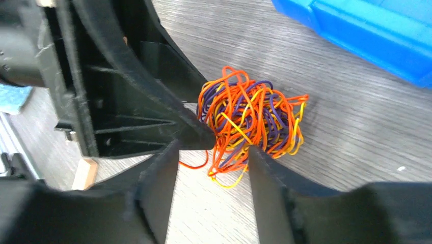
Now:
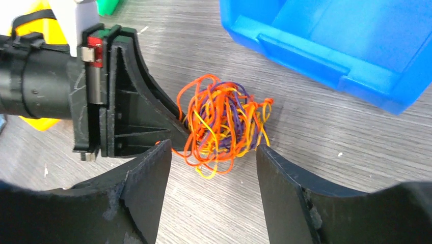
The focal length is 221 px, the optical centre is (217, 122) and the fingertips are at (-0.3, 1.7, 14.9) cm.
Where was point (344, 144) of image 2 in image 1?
[409, 156]
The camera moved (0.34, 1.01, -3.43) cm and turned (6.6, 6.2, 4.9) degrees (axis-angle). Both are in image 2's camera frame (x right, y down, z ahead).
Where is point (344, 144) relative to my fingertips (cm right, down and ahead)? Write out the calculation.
Match in image 1: (409, 156)
Lens distortion: small
Without the rotation = (409, 156) rotated by (-6.6, -6.2, -4.9) degrees = (377, 164)
Shift in x = 377 − 344 = 33 px
Pixels from centre = 377 − 217 = 160 px
Depth = (focal length × move right − pixels from centre × move ahead) / shift = (221 × 0.34 − 160 × (-3.43)) / 33 = (75.14 − (-548.8)) / 33 = 623.94 / 33 = 18.9 cm
Right of the camera ≈ 11.0 cm
Down from the camera ≈ 1.8 cm
Offset = (right, down, depth) − fingertips = (11.0, 1.8, 18.9) − (-0.3, 1.7, 14.9) = (11.3, 0.1, 4.0) cm
Between the fingers? no
